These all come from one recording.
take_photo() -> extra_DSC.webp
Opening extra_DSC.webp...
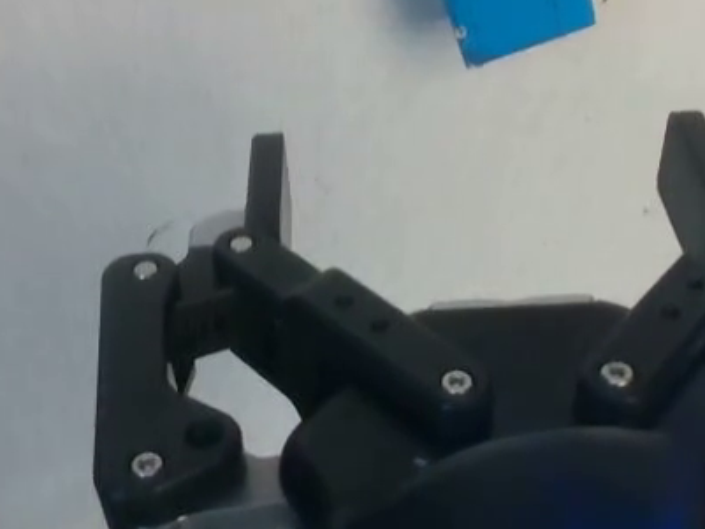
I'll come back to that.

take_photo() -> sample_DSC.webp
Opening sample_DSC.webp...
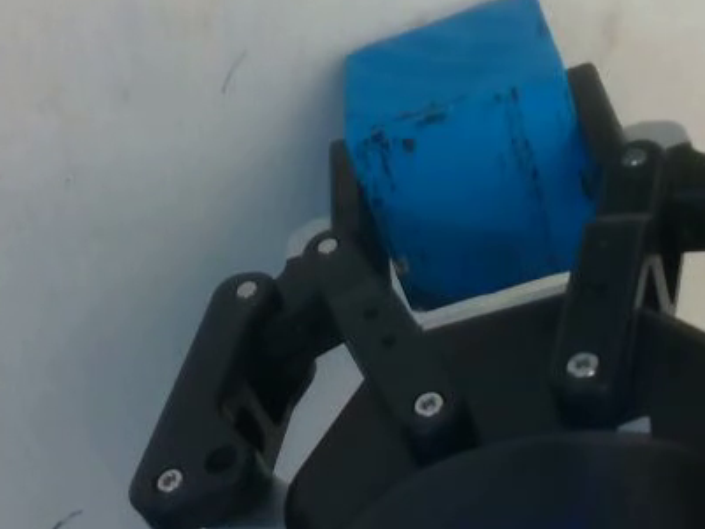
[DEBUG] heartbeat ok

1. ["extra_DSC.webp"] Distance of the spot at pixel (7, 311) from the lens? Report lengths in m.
Roughly 0.510 meters from the viewpoint.
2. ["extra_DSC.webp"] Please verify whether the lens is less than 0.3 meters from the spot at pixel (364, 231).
no
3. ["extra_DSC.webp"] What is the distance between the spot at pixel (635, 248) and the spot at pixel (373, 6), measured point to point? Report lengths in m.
About 0.176 meters apart.
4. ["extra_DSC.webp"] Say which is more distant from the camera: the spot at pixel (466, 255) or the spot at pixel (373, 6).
The spot at pixel (466, 255) is the farther one.
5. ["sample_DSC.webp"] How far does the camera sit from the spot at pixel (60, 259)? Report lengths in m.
Looks like 0.310 meters.
